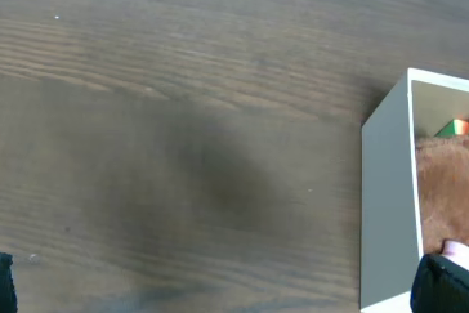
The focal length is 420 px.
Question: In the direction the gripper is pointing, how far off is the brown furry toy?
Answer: Roughly 0.194 m.

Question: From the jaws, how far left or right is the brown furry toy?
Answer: Roughly 0.190 m right.

